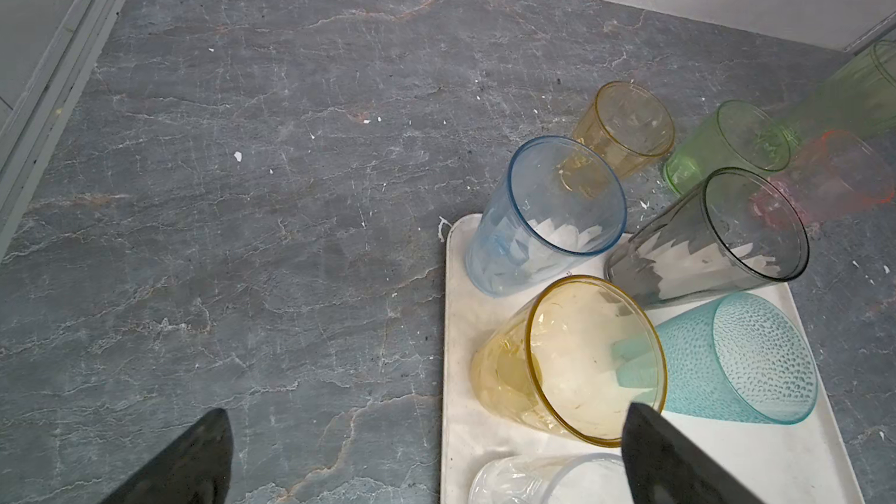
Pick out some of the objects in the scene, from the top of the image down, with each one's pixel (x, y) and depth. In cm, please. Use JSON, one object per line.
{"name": "clear plastic cup", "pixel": [625, 123], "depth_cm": 38.9}
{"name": "green transparent cup", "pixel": [738, 134], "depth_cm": 41.8}
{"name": "clear plastic cup", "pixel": [836, 175], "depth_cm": 40.3}
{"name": "clear plastic cup", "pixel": [672, 277], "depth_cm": 31.7}
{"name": "teal textured cup", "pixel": [737, 357], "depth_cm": 26.1}
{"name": "clear plastic cup", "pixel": [512, 397], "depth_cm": 23.9}

